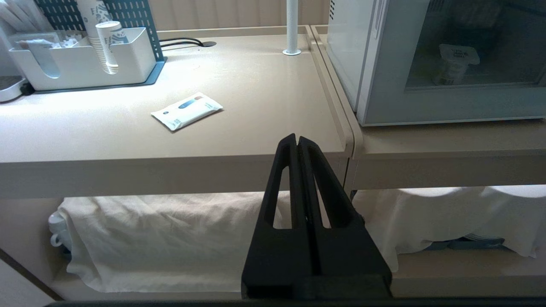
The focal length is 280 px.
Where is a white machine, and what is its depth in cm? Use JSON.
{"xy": [438, 60], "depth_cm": 50.6}
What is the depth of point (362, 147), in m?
0.474
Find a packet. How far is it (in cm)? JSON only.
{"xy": [184, 112], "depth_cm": 59.1}
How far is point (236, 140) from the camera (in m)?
0.517
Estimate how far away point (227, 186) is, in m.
0.535
